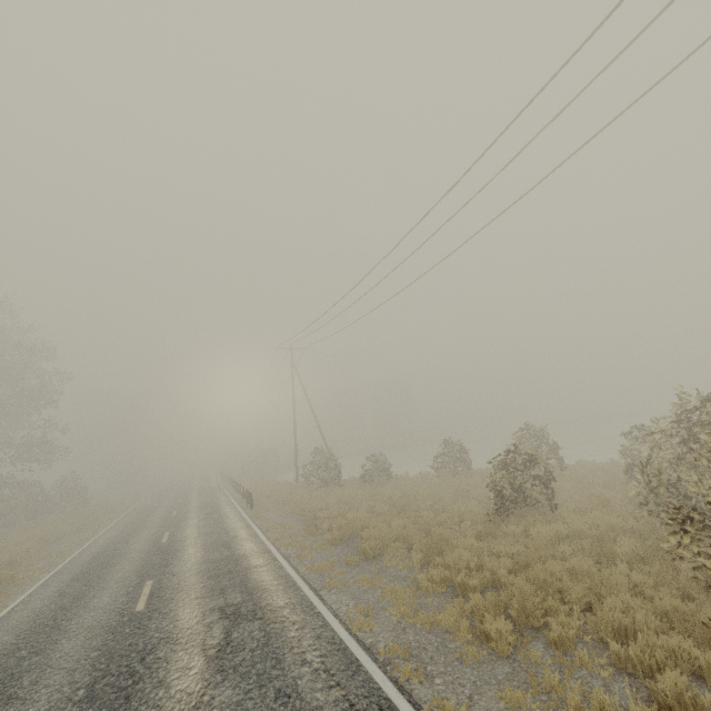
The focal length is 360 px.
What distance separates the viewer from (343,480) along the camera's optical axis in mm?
26750

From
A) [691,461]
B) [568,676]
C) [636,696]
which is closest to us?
[636,696]

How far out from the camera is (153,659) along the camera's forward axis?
6.23m

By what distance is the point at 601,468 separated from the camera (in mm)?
17375

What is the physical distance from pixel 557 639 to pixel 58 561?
63.4 feet

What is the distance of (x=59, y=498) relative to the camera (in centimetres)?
3194

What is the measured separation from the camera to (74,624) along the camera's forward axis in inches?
319

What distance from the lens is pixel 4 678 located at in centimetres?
636

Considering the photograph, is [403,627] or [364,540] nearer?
[403,627]

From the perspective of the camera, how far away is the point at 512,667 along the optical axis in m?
5.23

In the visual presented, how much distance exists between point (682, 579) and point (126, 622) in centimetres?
1138

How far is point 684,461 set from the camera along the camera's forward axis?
9.08 m

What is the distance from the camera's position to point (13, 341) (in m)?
28.9

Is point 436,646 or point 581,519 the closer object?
point 436,646

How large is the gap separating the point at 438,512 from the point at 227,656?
921 centimetres

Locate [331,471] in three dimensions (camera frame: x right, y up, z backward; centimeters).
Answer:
(-168, -816, -2500)

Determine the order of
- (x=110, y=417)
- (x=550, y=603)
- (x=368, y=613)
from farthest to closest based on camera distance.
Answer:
(x=110, y=417) → (x=368, y=613) → (x=550, y=603)

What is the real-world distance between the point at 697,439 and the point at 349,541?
1047 cm

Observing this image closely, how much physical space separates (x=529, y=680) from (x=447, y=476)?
17.1m

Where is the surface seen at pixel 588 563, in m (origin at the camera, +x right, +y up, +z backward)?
(4.89, -4.38, -7.48)

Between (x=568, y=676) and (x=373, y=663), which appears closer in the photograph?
(x=568, y=676)

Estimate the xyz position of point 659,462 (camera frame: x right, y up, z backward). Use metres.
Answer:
(7.67, -2.71, -8.98)
